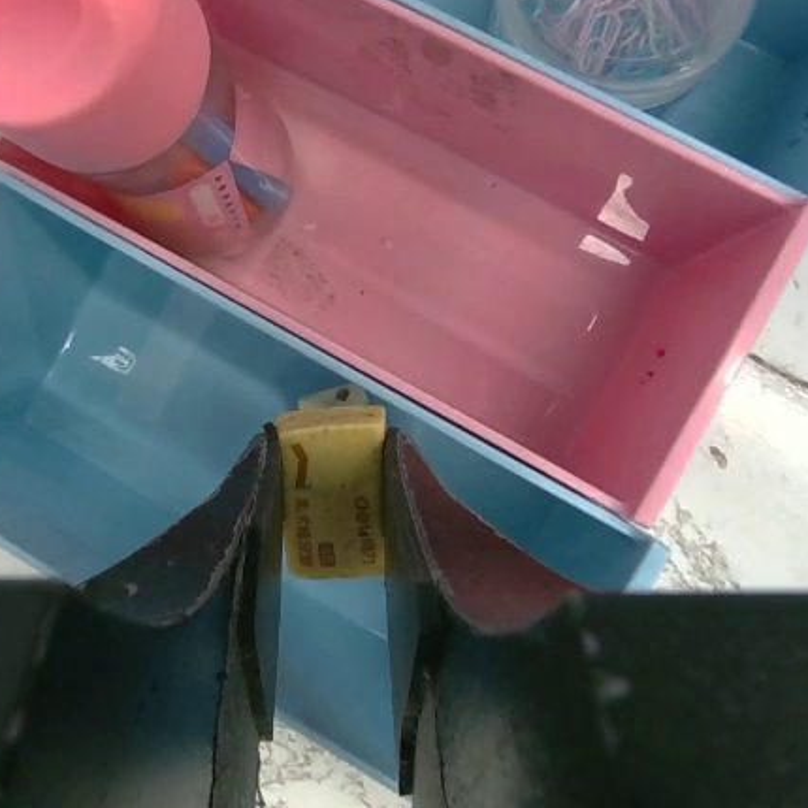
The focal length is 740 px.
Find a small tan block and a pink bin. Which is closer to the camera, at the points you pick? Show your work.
Small tan block: pixel (332, 496), depth ≈ 14.2 cm
Pink bin: pixel (484, 260), depth ≈ 22.4 cm
Compare the depths: 14.2 < 22.4
Closer to the camera: small tan block
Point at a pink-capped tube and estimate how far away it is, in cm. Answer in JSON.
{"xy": [87, 44], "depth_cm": 10.9}
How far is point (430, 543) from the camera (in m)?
0.09
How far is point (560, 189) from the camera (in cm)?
20.7
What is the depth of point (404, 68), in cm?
18.2
